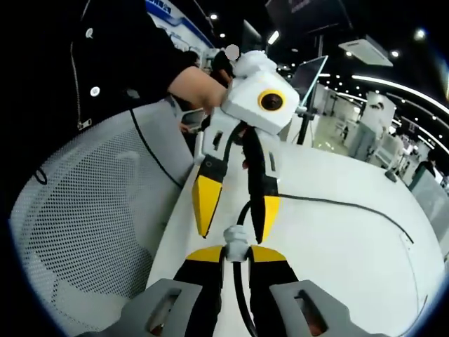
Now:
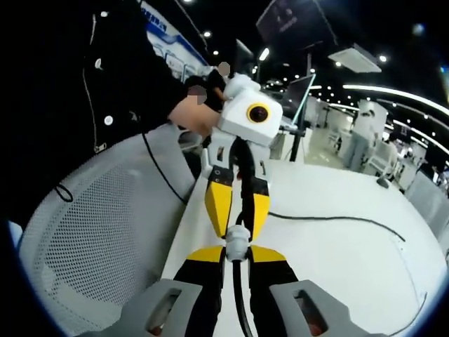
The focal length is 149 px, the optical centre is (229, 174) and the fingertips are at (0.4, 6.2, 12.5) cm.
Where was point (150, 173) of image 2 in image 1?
[140, 154]
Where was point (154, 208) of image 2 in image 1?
[145, 192]
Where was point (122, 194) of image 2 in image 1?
[108, 177]
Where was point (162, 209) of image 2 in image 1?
[154, 193]
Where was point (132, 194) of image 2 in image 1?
[122, 176]
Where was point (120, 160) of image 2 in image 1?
[106, 140]
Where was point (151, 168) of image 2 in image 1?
[141, 149]
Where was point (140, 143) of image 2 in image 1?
[128, 121]
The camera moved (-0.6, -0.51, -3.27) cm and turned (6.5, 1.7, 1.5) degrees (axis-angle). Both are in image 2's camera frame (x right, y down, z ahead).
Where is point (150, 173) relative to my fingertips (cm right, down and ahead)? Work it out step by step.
In image 1: (140, 154)
Lens distortion: too large to triangulate
Depth by eye ≈ 24.5 cm
Right of the camera ≈ -14.5 cm
Down from the camera ≈ -0.1 cm
Offset = (right, down, depth) - fingertips = (-14.5, -0.1, 24.5) - (0.4, 6.2, 12.5) = (-14.9, -6.3, 12.0) cm
Would the fingertips close on that exact spot? no
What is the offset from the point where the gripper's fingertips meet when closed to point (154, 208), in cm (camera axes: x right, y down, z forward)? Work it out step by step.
In image 1: (145, 192)
Lens distortion: too large to triangulate
Depth by eye ≈ 23.5 cm
Right of the camera ≈ -13.3 cm
Down from the camera ≈ 6.0 cm
Offset = (right, down, depth) - fingertips = (-13.3, 6.0, 23.5) - (0.4, 6.2, 12.5) = (-13.7, -0.2, 11.0) cm
Would the fingertips close on that exact spot? no
